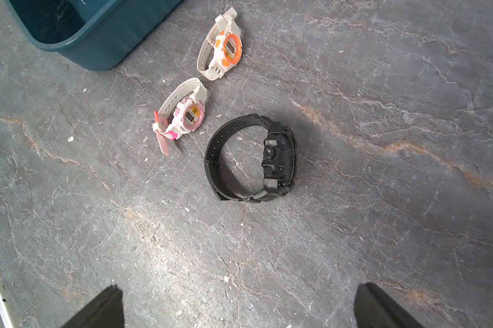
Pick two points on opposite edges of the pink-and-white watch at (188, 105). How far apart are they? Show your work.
Actual size ~ 6.8 cm
Endpoints: (157, 137), (206, 88)
Size in pixels = sqrt((206 - 157)**2 + (137 - 88)**2) = 69 px
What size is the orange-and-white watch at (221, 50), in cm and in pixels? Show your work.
Actual size ~ 5.9 cm
Endpoints: (207, 78), (236, 23)
Size in pixels = sqrt((236 - 207)**2 + (78 - 23)**2) = 62 px
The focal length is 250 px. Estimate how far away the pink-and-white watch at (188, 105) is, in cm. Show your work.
Distance from the camera = focal length * actual size / size in pixels = 250 * 6.8 / 69 = 24.6 cm
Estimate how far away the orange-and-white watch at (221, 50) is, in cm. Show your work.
Distance from the camera = focal length * actual size / size in pixels = 250 * 5.9 / 62 = 23.8 cm
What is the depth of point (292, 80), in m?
0.252
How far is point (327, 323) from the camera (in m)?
0.206
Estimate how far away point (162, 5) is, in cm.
27.9
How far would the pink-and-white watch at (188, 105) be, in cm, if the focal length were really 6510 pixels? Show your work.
Distance from the camera = focal length * actual size / size in pixels = 6510 * 6.8 / 69 = 641.6 cm
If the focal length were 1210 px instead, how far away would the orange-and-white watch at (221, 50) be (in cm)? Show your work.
Distance from the camera = focal length * actual size / size in pixels = 1210 * 5.9 / 62 = 115.1 cm
